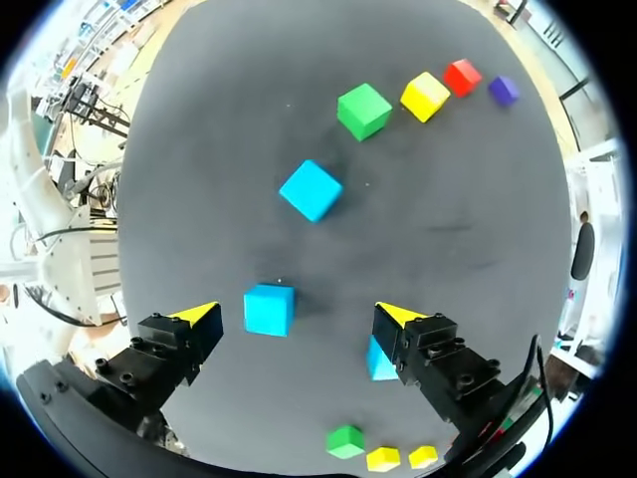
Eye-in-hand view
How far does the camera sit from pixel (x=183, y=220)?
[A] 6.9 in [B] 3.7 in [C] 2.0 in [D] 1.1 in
A

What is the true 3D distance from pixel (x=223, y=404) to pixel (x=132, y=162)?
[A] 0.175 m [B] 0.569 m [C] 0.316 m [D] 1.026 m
C

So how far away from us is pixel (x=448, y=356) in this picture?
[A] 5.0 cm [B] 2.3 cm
A

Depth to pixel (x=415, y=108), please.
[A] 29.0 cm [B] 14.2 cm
B

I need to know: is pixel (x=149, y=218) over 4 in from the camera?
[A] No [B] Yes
B

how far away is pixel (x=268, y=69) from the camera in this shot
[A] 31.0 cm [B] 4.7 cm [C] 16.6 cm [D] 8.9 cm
C

